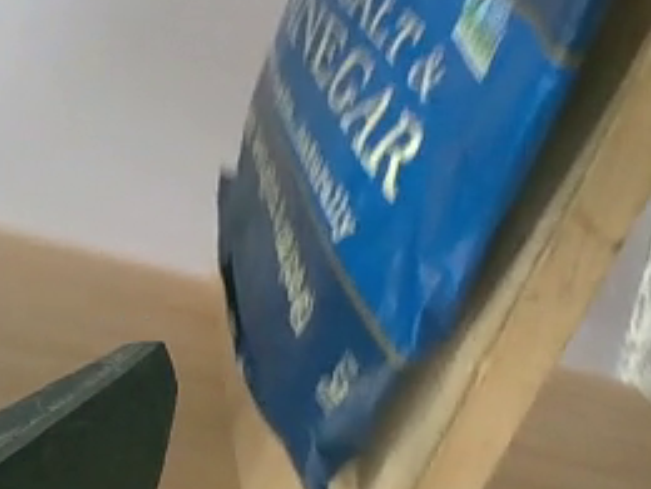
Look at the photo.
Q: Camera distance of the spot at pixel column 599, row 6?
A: 0.151 metres.
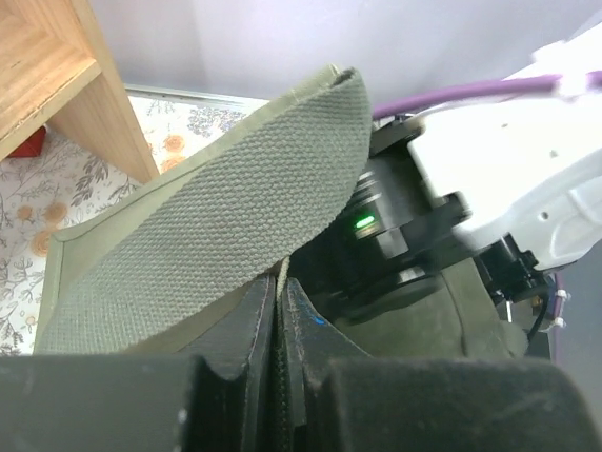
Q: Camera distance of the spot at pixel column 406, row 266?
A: 0.191 metres.
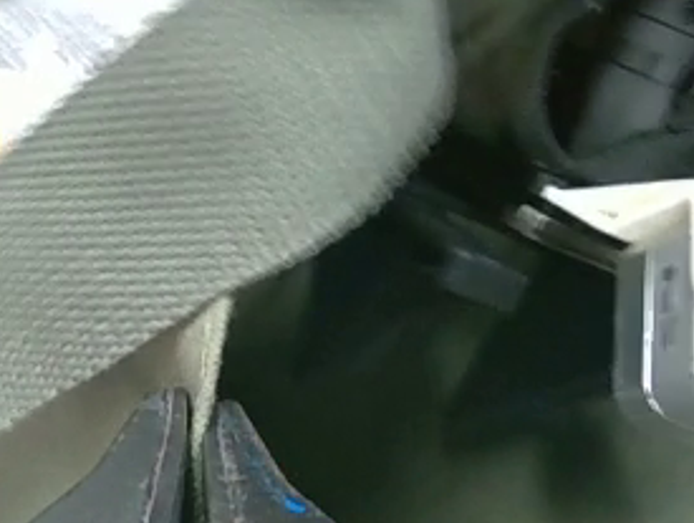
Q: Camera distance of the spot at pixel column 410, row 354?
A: 0.339 metres.
